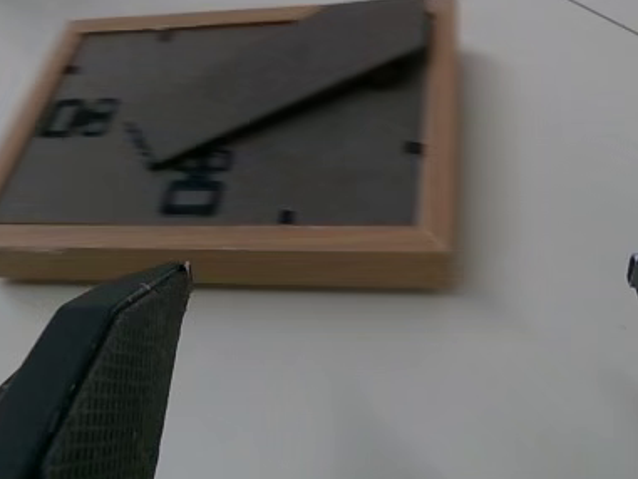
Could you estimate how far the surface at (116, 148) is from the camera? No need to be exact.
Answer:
0.23 meters
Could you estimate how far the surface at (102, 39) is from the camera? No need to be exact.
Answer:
0.27 meters
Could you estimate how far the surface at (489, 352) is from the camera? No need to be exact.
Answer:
0.18 meters
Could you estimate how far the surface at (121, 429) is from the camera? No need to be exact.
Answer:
0.07 meters
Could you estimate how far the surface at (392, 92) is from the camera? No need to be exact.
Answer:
0.22 meters
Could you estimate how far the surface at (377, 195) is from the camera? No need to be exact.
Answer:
0.19 meters
